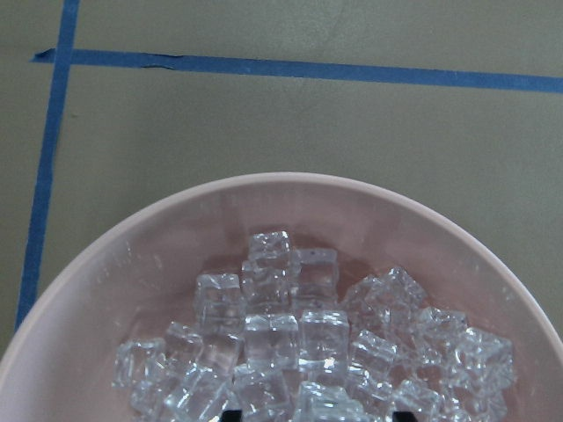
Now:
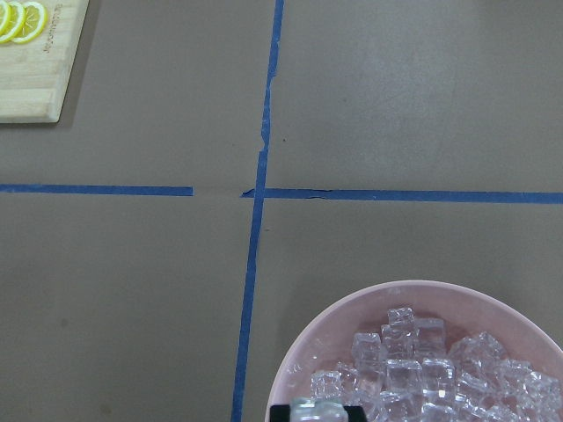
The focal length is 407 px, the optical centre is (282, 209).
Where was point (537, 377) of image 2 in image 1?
[477, 337]
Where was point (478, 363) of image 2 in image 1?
[386, 315]
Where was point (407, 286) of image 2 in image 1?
[271, 183]
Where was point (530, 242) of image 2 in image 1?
[463, 142]
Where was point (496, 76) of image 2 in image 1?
out of view
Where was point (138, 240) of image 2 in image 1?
out of view
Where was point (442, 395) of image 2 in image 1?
[328, 367]
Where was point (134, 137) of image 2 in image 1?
out of view
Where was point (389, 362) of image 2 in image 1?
[247, 320]
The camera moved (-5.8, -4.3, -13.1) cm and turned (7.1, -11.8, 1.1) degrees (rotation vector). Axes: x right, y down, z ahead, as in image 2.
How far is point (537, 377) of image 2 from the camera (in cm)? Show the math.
Match in image 1: (477, 337)
Lens distortion: small
With the camera's turn undone = (477, 337) rotated by (-7.1, 11.8, -1.1) degrees = (612, 413)
Disparity in x = 612 - 537 = 75 px
Pixels from centre = 612 - 282 = 330 px
Depth = (focal length * move right - pixels from centre * move ahead) / disparity = (407 * (-5.8) - 330 * (-13.1)) / 75 = (-2360.6 - (-4323)) / 75 = 1962.4 / 75 = 26.2 cm
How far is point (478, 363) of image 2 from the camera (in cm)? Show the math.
Match in image 1: (386, 315)
Lens distortion: small
With the camera's turn undone = (386, 315) rotated by (-7.1, 11.8, -1.1) degrees = (492, 379)
Disparity in y = 379 - 363 = 16 px
Pixels from centre = 379 - 209 = 170 px
Depth = (focal length * move down - pixels from centre * move ahead) / disparity = (407 * (-4.3) - 170 * (-13.1)) / 16 = (-1750.1 - (-2227)) / 16 = 476.9 / 16 = 29.8 cm
